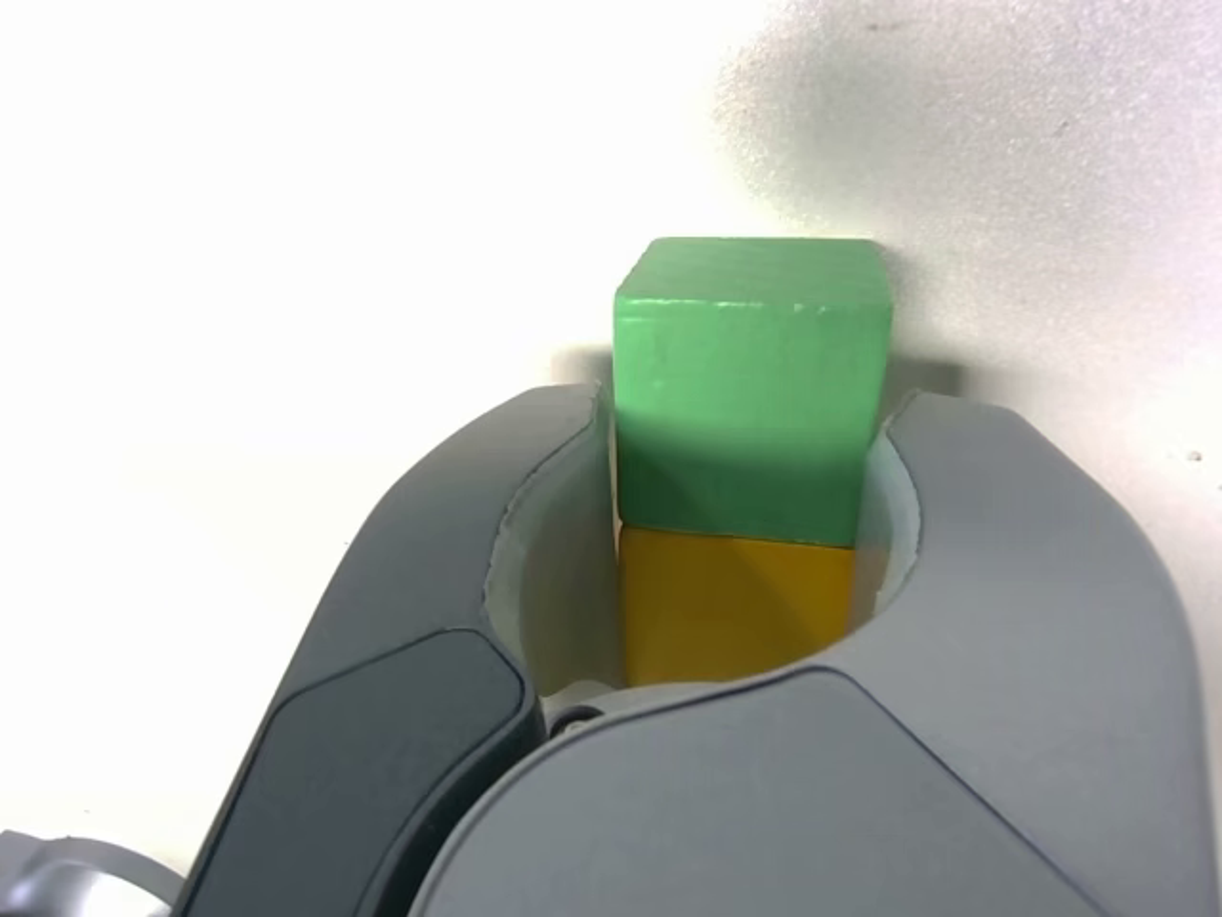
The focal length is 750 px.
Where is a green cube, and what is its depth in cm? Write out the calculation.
Position in the image: (749, 339)
Edges: (616, 383), (879, 394)
Apparent span = √((879 − 616)² + (394 − 383)²) = 263 px
Actual span ≈ 3.7 cm
Distance from the camera = focal length × actual span / apparent span = 750 × 3.7 / 263 = 10.6 cm
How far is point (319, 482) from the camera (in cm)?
18.8
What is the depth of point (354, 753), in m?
0.065
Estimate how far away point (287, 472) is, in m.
0.189
